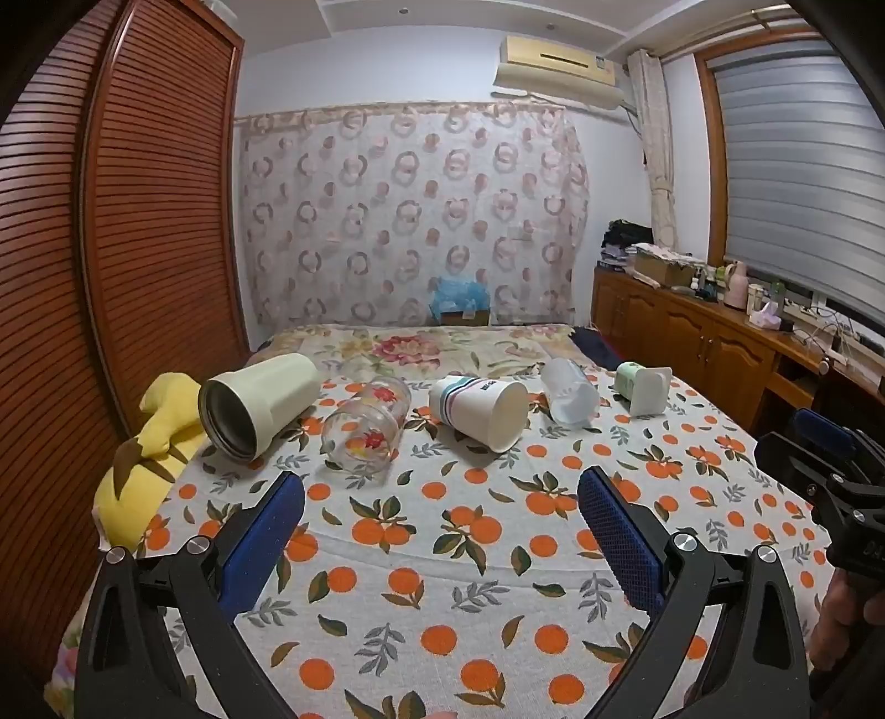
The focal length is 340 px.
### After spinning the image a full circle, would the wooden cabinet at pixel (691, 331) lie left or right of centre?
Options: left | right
right

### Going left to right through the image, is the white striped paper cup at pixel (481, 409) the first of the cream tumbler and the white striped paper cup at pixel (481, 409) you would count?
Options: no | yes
no

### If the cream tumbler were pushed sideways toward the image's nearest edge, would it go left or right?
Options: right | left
left

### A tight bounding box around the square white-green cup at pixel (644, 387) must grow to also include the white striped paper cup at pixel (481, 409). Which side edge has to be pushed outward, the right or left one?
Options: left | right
left

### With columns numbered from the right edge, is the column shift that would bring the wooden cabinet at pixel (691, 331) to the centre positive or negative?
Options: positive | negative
positive

